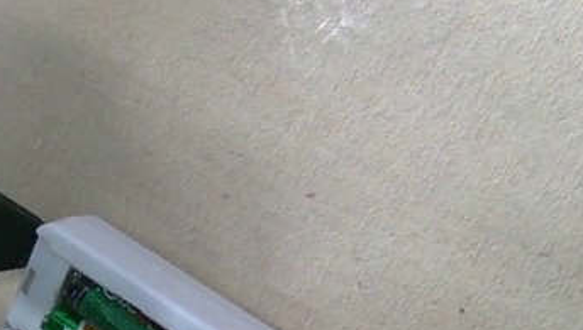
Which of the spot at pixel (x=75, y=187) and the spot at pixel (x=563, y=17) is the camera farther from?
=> the spot at pixel (x=75, y=187)
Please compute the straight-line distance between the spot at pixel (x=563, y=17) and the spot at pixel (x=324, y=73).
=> 4.7 cm
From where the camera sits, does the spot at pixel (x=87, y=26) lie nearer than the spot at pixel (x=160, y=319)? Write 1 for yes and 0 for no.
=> 0
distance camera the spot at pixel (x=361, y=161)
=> 16.1 cm
